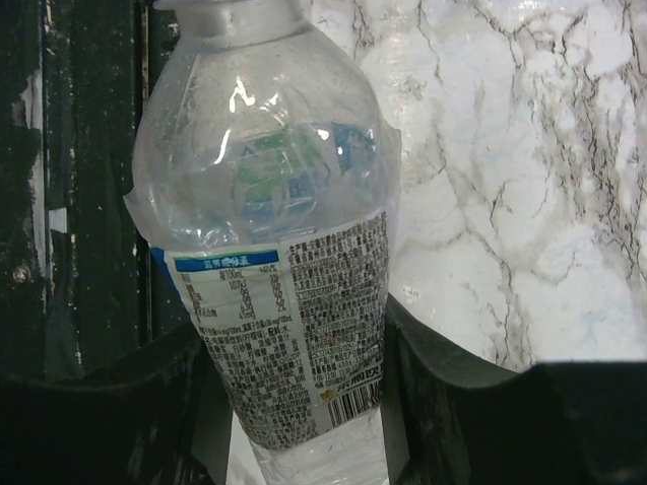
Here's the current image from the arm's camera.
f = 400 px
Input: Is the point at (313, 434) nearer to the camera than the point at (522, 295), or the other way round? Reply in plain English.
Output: That would be the point at (313, 434).
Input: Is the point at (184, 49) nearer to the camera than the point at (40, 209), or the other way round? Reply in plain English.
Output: That would be the point at (184, 49).
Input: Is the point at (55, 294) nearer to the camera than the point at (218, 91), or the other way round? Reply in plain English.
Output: That would be the point at (218, 91).
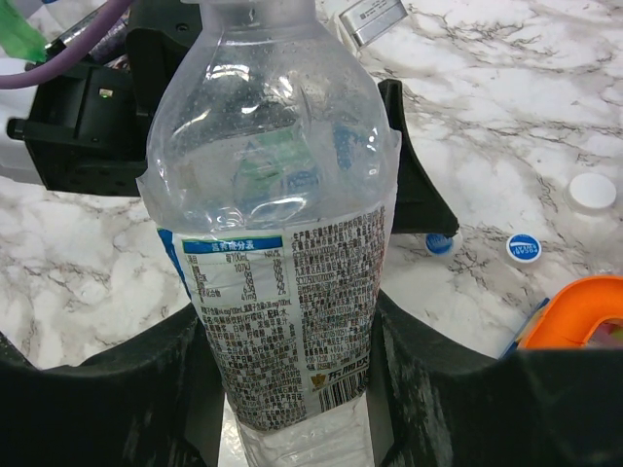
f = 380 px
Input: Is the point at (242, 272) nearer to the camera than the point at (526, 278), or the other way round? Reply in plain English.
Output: That would be the point at (242, 272).
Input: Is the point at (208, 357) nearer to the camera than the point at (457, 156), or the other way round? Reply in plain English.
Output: That would be the point at (208, 357).
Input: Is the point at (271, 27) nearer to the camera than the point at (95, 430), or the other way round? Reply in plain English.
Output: That would be the point at (95, 430).
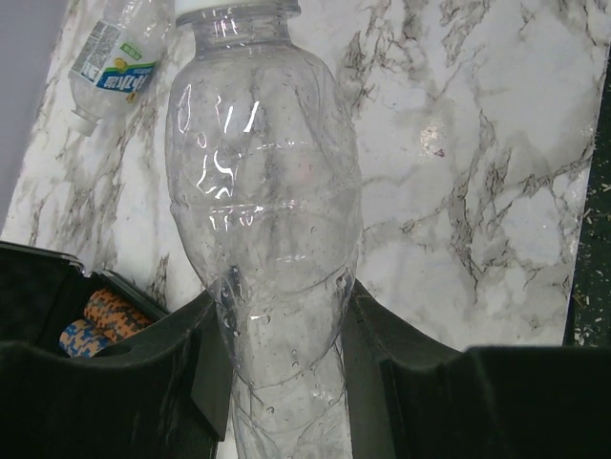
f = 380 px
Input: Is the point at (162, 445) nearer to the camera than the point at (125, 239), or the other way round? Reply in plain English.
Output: That would be the point at (162, 445).
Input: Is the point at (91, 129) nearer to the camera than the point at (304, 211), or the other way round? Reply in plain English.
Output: That would be the point at (304, 211).
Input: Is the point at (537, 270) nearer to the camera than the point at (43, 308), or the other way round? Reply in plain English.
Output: That would be the point at (537, 270).
